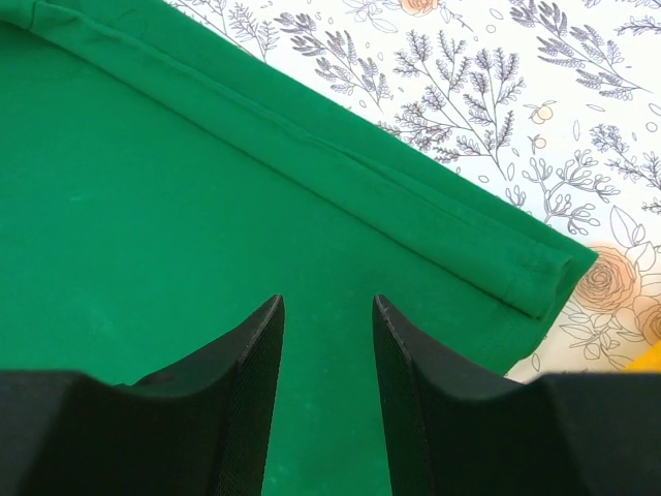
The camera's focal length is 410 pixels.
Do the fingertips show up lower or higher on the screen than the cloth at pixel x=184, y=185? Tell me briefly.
In the frame, the fingertips appear lower than the cloth at pixel x=184, y=185.

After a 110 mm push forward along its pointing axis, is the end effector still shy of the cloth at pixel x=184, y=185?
Yes.

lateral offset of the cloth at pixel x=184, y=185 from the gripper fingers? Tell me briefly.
About 102 mm left.

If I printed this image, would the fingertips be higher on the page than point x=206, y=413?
Yes.

